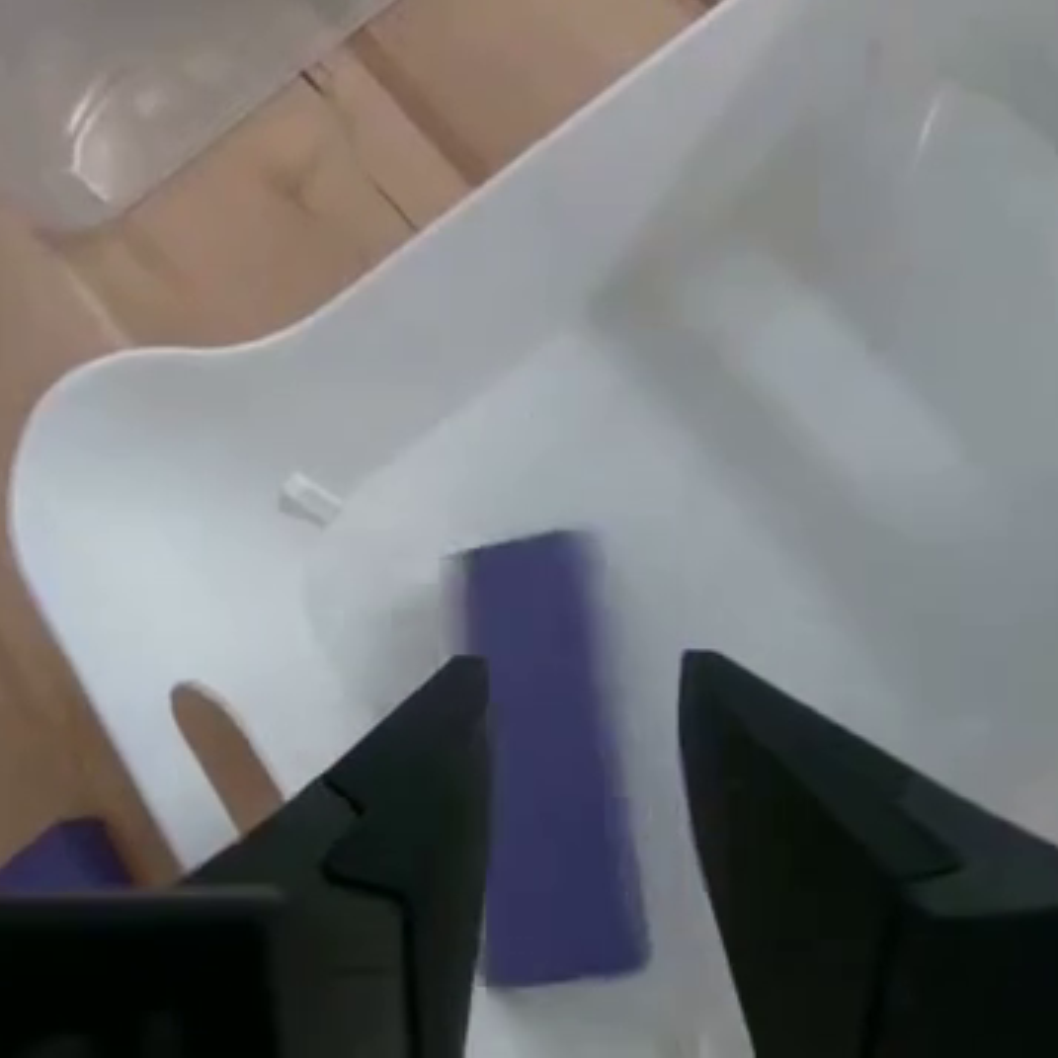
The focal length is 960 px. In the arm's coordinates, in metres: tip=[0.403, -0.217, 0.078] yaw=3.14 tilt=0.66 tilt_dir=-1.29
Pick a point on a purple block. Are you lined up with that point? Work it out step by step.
Purple block: at (561, 875)
Where the gripper would land, going straight down: (643, 729)
Error right in the image ≈ -0.014 m
Error up in the image ≈ -0.026 m
Image right, in the arm's axes = (cos(yaw), sin(yaw)) = (cos(3.14), sin(3.14)) = (-1.000, 0.002)
Image up, in the arm's axes = (-sin(yaw), cos(yaw)) = (-0.002, -1.000)
Move = error right × image right + error up × image up = -0.014 × (-1.000, 0.002) + (-0.026) × (-0.002, -1.000) = (0.014, 0.026) m
Goal = tip + move = (0.403, -0.217) + (0.014, 0.026) = (0.417, -0.191) m
Length of the move = √(0.014² + 0.026²) = 0.030 m
Lined up (within 0.02 m)? 0.030 ≥ 0.02, so no
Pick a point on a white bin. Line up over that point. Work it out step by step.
White bin: at (923, 321)
Where the gripper would land, going straight down: (643, 729)
Error right in the image ≈ 0.057 m
Error up in the image ≈ 0.077 m
Image right, in the arm's axes = (cos(yaw), sin(yaw)) = (cos(3.14), sin(3.14)) = (-1.000, 0.002)
Image up, in the arm's axes = (-sin(yaw), cos(yaw)) = (-0.002, -1.000)
Move = error right × image right + error up × image up = 0.057 × (-1.000, 0.002) + 0.077 × (-0.002, -1.000) = (-0.057, -0.077) m
Goal = tip + move = (0.403, -0.217) + (-0.057, -0.077) = (0.346, -0.294) m
Length of the move = √((-0.057)² + (-0.077)²) = 0.096 m
Lined up to begin with (within 0.02 m)? 0.096 ≥ 0.02, so no
